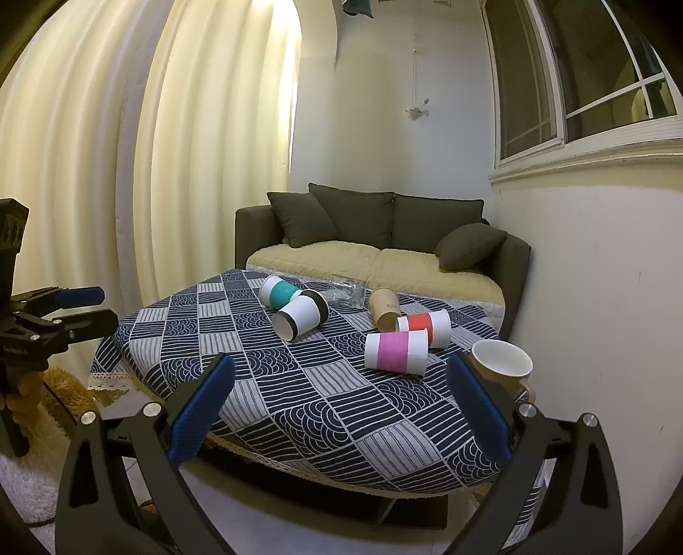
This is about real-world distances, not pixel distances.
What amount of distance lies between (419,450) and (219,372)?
0.849 feet

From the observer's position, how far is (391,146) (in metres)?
1.503

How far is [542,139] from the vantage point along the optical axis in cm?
70.0

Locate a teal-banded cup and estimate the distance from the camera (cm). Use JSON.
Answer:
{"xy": [279, 290], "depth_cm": 54.4}

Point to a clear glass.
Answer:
(346, 292)

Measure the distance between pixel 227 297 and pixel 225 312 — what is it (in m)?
0.089

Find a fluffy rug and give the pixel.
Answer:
[63, 389]

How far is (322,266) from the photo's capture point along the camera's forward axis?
1097mm

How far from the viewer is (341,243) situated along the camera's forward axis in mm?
1427

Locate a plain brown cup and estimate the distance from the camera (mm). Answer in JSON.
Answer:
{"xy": [382, 308], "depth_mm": 502}

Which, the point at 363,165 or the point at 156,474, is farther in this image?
the point at 363,165

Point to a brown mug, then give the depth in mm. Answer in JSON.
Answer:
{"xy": [504, 363], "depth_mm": 331}

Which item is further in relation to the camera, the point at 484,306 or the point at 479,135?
the point at 479,135

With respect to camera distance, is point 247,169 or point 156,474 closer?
point 156,474

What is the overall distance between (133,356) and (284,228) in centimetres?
103.1

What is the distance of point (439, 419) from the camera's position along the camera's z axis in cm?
28.5

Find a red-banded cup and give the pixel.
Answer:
[425, 325]

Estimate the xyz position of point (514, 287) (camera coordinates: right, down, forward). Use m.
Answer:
(0.716, 0.014, 0.896)

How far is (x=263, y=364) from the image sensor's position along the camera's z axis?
1.252 feet

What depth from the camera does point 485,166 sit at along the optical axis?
4.437 ft

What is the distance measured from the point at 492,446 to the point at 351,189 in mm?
1734

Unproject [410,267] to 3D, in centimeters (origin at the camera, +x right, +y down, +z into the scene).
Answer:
(30.8, -6.9, 109.4)

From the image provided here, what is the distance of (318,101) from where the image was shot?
153.6 cm
